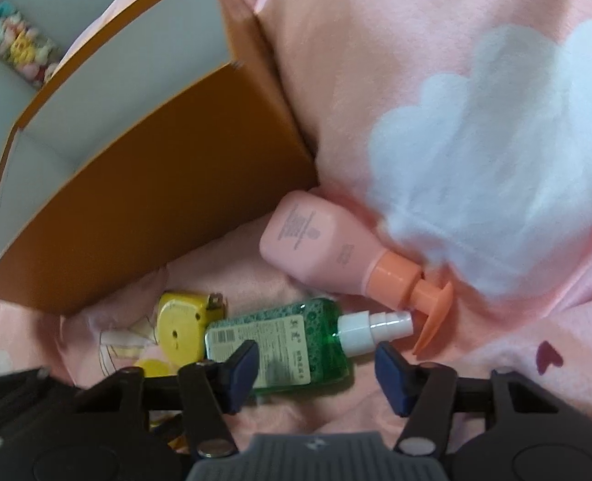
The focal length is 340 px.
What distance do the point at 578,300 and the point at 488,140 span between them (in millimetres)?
78

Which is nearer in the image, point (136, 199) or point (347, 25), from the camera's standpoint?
point (347, 25)

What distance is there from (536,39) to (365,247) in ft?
0.41

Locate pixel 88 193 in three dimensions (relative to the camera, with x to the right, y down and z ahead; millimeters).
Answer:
(-117, -28, 167)

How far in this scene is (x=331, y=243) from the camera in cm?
16.7

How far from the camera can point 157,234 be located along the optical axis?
22.2cm

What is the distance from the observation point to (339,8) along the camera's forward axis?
17.0 cm

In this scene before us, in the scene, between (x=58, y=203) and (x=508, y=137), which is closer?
(x=508, y=137)

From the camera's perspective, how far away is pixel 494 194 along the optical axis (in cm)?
11.9

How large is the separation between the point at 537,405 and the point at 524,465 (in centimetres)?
2.7

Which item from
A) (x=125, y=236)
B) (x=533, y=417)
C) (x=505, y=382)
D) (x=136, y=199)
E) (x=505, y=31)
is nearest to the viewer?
(x=533, y=417)

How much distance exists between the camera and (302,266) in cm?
17.4

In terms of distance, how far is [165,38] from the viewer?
288mm

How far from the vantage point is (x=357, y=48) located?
15.2 centimetres

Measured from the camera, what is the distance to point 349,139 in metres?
0.16

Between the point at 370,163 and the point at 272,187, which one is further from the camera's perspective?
the point at 272,187

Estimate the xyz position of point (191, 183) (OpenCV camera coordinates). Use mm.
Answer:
(-60, -33, 189)

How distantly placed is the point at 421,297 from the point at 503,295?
0.131 feet

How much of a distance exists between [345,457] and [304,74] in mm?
205

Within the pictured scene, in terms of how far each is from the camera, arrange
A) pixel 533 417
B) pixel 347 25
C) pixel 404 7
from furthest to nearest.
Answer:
1. pixel 347 25
2. pixel 404 7
3. pixel 533 417

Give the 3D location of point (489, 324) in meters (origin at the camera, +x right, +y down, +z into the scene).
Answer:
(0.096, 0.040, 0.147)

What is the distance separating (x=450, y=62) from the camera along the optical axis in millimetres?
114

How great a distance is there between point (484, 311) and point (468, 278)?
0.02 m
